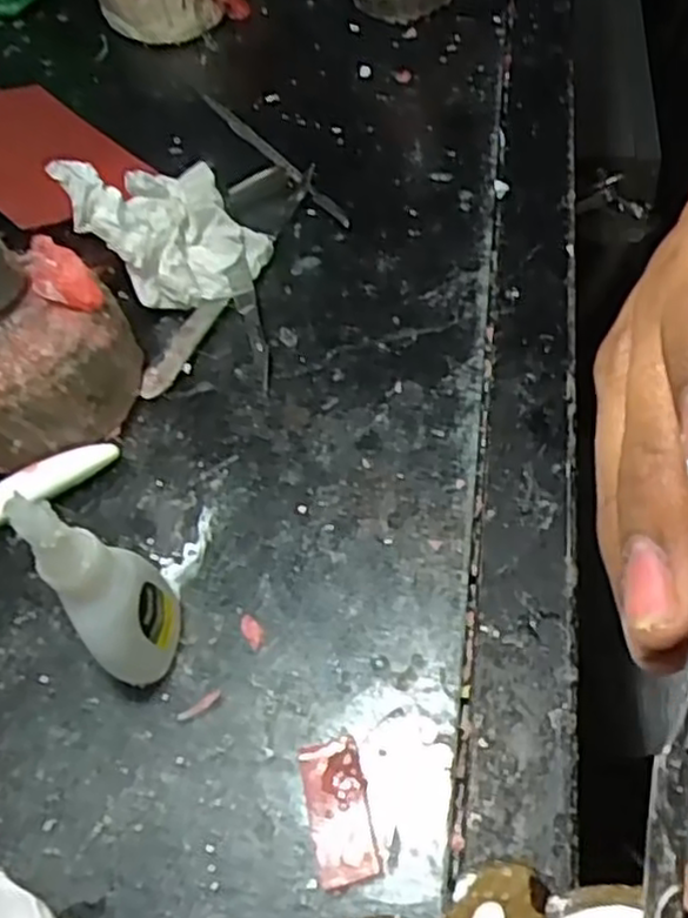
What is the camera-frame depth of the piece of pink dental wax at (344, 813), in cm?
24.1
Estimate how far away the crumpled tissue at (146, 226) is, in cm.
34.1
